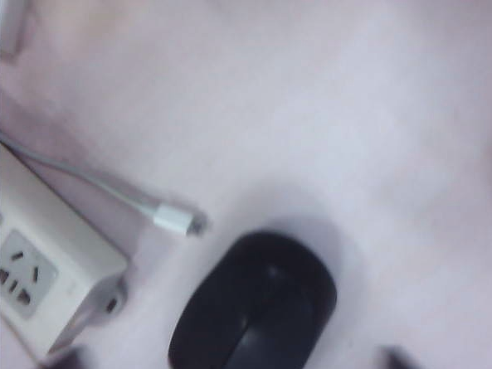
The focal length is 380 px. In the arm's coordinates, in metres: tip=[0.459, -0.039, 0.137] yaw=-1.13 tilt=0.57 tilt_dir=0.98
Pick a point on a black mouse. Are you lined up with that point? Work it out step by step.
Black mouse: at (254, 319)
Spot straight below the gripper: (298, 285)
Error right in the picture ≈ -0.018 m
Error up in the picture ≈ -0.016 m
Picture right, in the arm's axes = (cos(yaw), sin(yaw)) = (cos(-1.13), sin(-1.13)) = (0.427, -0.904)
Picture up, in the arm's axes = (-sin(yaw), cos(yaw)) = (0.904, 0.427)
Move = error right × picture right + error up × picture up = -0.018 × (0.427, -0.904) + (-0.016) × (0.904, 0.427) = (-0.022, 0.009) m
Target = tip + move = (0.459, -0.039) + (-0.022, 0.009) = (0.437, -0.030) m
Length of the move = √((-0.022)² + 0.009²) = 0.024 m
Lined up (within 0.02 m)? 0.024 ≥ 0.02, so no
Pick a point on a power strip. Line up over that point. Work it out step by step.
Power strip: at (36, 283)
Spot straight below the gripper: (298, 285)
Error right in the picture ≈ -0.132 m
Error up in the picture ≈ -0.008 m
Picture right, in the arm's axes = (cos(yaw), sin(yaw)) = (cos(-1.13), sin(-1.13)) = (0.427, -0.904)
Picture up, in the arm's axes = (-sin(yaw), cos(yaw)) = (0.904, 0.427)
Move = error right × picture right + error up × picture up = -0.132 × (0.427, -0.904) + (-0.008) × (0.904, 0.427) = (-0.064, 0.116) m
Target = tip + move = (0.459, -0.039) + (-0.064, 0.116) = (0.395, 0.077) m
Length of the move = √((-0.064)² + 0.116²) = 0.132 m
Lined up already (within 0.02 m)? 0.132 ≥ 0.02, so no
